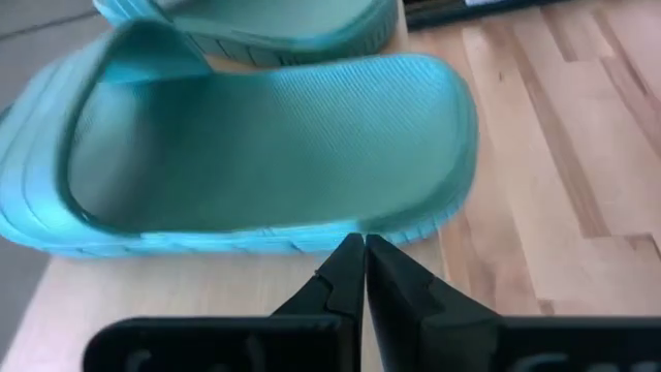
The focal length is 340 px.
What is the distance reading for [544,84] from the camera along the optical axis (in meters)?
0.328

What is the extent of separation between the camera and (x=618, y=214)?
0.253 m

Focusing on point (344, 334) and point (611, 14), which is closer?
point (344, 334)

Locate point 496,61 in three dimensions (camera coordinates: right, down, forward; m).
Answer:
(0.175, -0.138, 0.357)

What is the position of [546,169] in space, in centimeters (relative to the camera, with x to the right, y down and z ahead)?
(18.3, -1.7, 28.4)

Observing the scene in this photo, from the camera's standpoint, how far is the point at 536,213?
26.9 centimetres

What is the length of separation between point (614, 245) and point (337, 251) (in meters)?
0.258

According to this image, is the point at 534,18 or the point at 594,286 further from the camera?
the point at 534,18

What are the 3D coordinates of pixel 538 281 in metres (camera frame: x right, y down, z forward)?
(0.151, 0.068, 0.244)

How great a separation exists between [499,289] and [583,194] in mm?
106

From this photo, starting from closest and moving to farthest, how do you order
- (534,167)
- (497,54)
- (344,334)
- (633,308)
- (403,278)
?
(344,334) < (403,278) < (633,308) < (534,167) < (497,54)

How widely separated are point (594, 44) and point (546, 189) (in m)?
0.182

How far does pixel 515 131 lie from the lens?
1.017ft

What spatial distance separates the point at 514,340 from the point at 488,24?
441 millimetres

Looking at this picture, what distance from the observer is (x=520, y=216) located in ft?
0.888

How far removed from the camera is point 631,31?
1.094ft

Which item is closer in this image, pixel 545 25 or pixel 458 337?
pixel 458 337

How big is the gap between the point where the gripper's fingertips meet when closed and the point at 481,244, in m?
0.193

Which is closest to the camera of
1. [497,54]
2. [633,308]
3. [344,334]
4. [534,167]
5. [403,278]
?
[344,334]

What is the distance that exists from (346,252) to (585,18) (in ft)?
1.411

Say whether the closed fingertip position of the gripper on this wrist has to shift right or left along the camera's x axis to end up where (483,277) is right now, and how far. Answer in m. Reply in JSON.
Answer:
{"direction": "right", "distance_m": 0.105}

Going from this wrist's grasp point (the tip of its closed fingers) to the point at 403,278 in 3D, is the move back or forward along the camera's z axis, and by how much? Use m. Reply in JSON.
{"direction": "back", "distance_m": 0.037}

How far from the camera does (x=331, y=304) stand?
6.2cm

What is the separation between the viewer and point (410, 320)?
0.199ft

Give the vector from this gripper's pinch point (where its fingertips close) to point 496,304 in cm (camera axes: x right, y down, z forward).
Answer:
(10.9, 6.5, 13.4)

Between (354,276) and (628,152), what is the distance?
12.49 inches

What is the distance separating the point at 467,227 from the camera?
277 mm
